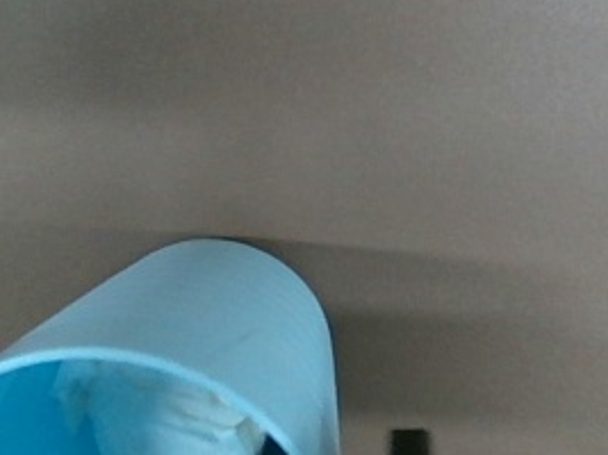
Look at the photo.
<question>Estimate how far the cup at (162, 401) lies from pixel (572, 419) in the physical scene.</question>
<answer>Approximately 10.0 cm.</answer>
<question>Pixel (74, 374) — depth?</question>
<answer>The camera is 21.5 cm from pixel (74, 374).</answer>
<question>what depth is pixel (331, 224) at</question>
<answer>Roughly 21.2 cm.</answer>
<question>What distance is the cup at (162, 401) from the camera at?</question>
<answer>About 21.2 cm.</answer>
